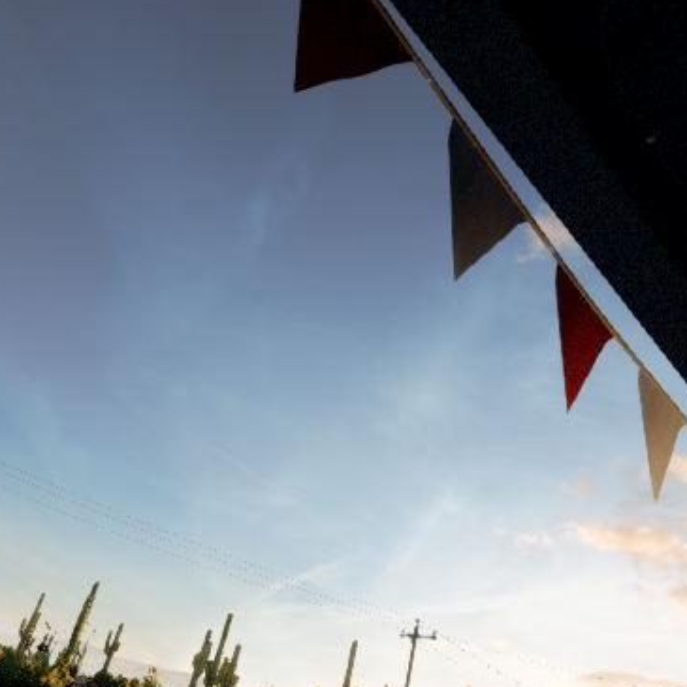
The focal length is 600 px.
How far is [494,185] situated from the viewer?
5.36 ft

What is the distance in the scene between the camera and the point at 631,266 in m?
2.56

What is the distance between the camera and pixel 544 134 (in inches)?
87.0

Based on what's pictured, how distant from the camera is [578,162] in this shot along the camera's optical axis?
2.26 metres

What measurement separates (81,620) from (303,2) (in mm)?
48865

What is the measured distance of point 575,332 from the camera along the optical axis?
175 cm

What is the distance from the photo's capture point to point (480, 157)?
5.29ft

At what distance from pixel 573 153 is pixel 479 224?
0.91m

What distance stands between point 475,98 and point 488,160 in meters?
0.65

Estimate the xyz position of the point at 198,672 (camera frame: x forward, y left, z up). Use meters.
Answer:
(44.90, 11.91, -27.00)

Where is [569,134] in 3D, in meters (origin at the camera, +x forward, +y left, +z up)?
(2.19, -0.74, 0.66)

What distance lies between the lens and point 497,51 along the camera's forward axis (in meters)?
2.04

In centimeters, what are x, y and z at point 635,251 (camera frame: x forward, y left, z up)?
(250, -112, 33)

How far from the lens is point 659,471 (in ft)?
6.22

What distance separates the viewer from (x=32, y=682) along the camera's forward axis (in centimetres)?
1631

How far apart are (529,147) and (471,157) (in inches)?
30.4
